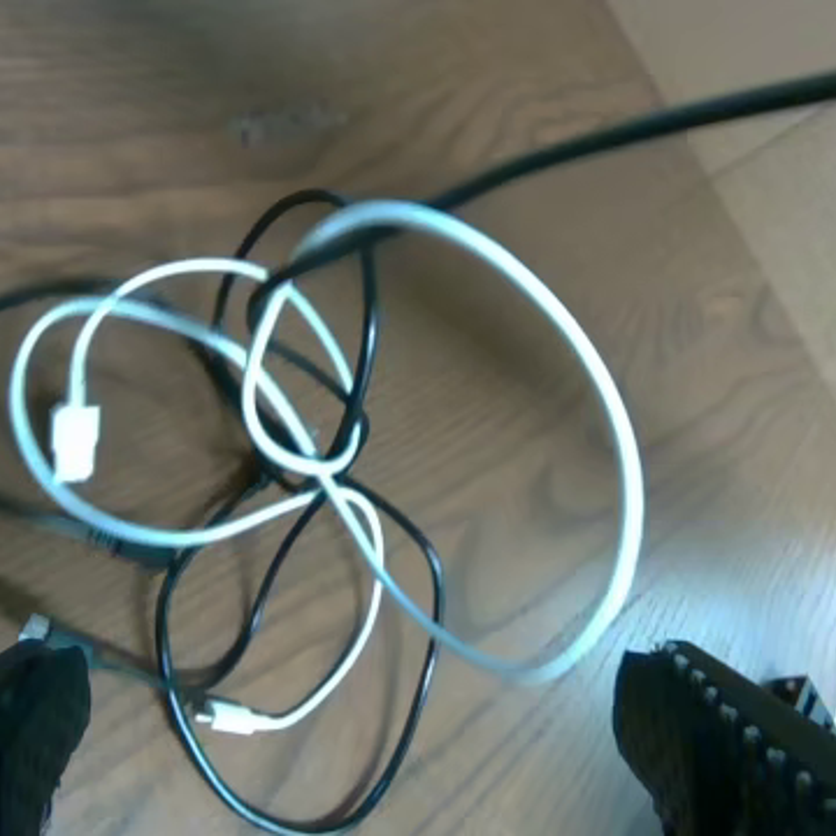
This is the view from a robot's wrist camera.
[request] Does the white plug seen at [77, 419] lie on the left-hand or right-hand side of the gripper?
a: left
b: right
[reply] a
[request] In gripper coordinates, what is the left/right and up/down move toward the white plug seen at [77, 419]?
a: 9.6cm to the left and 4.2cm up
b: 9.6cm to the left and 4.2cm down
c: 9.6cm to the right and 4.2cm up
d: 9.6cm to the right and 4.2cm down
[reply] b
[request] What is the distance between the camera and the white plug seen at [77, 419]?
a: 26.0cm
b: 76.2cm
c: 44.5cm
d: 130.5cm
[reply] a
